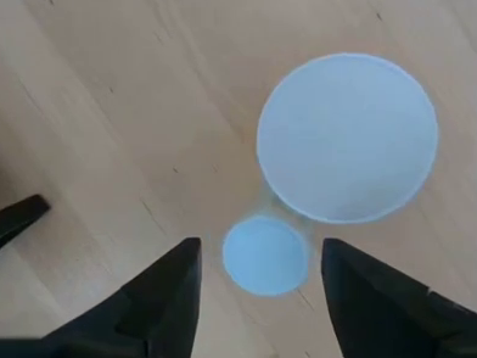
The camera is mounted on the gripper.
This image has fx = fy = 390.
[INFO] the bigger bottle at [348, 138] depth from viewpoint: 10.1 cm.
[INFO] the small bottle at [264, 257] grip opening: 2.6 cm.
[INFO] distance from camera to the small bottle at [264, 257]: 11.9 cm.
